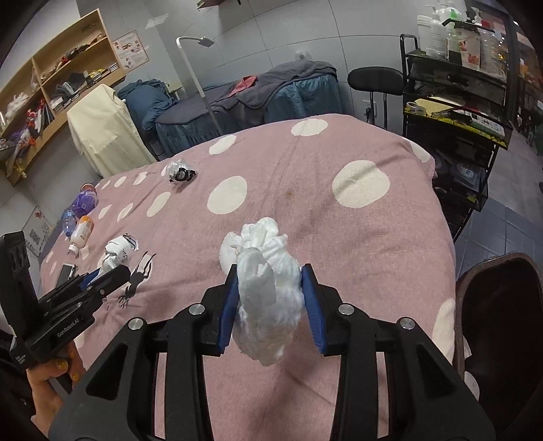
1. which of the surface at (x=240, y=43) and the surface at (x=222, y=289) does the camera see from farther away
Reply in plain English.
The surface at (x=240, y=43), I'd say.
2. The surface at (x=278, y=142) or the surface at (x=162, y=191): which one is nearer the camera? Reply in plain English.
That's the surface at (x=278, y=142).
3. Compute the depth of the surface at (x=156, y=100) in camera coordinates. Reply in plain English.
The depth is 180.5 centimetres.
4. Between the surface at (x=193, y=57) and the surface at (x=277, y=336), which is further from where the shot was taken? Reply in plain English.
The surface at (x=193, y=57) is the farther one.
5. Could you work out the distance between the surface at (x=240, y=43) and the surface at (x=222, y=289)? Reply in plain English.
It comes to 185.5 centimetres.
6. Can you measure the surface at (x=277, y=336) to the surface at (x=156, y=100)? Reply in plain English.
Roughly 256.0 centimetres in a straight line.
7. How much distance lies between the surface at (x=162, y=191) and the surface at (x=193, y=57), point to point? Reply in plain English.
Somewhere around 225.9 centimetres.
